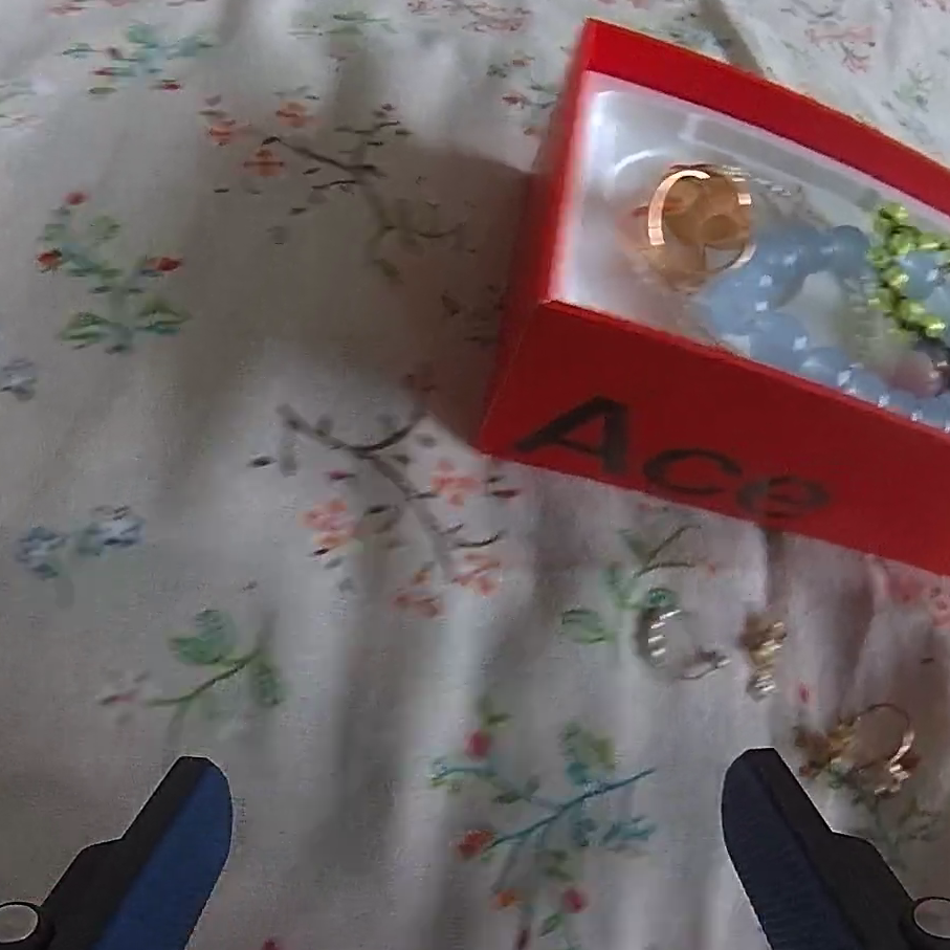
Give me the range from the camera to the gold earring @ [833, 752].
0.167 m

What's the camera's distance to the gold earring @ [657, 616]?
0.167 m

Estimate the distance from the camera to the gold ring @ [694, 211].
0.151 m

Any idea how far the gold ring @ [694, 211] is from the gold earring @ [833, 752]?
0.129 m

